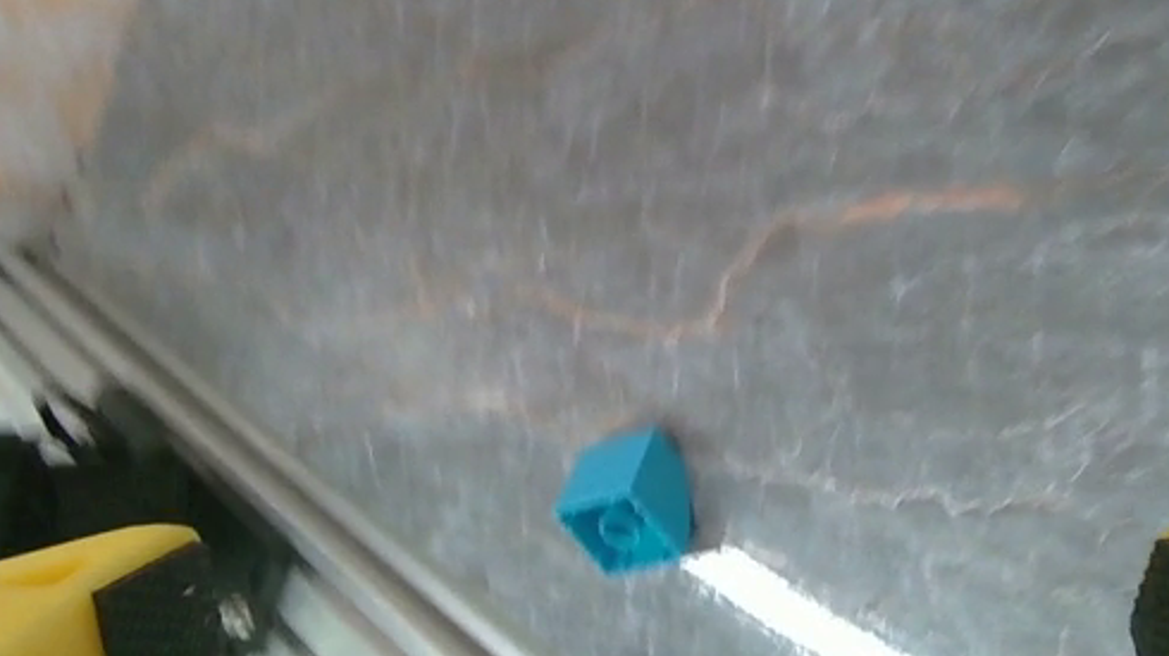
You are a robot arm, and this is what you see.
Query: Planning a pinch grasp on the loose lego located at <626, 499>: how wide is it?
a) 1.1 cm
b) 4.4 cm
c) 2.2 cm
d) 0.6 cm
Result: b
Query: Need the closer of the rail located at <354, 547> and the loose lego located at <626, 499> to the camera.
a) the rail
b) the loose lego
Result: b
